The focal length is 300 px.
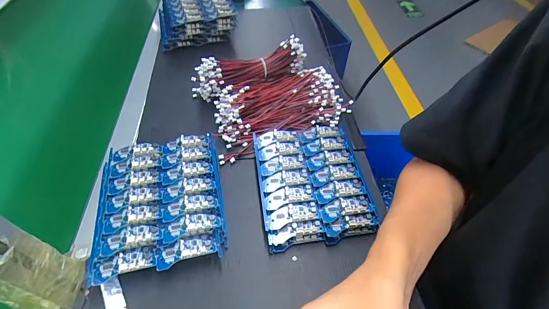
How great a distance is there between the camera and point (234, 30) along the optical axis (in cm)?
63.2

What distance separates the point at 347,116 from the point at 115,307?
40.7 centimetres

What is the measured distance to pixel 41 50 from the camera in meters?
0.940

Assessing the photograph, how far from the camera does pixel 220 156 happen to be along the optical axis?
43.8 centimetres

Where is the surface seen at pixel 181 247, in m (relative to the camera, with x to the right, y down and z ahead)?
(-0.104, 0.103, 0.329)

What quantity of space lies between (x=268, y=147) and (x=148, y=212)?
181 millimetres

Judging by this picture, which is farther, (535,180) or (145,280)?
(145,280)

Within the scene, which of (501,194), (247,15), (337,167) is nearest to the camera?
(501,194)

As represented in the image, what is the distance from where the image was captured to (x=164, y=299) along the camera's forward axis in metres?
0.323

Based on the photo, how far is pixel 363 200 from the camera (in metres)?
0.375

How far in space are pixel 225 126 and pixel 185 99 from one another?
0.377ft

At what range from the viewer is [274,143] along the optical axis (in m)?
0.435

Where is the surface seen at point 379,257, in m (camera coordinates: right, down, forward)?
(0.083, 0.082, 0.236)

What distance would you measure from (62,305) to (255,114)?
13.19 inches

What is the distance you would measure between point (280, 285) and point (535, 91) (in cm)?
29.6

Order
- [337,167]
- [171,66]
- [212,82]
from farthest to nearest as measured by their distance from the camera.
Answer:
1. [171,66]
2. [212,82]
3. [337,167]

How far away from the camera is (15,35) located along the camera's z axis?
888 mm

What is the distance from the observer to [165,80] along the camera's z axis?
1.834ft

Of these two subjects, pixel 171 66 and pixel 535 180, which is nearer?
pixel 535 180

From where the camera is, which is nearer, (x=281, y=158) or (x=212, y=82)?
(x=281, y=158)

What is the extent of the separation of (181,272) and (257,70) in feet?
1.117

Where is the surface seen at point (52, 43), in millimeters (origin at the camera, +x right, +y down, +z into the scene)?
(-712, -355, 950)

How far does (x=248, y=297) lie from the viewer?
328 millimetres
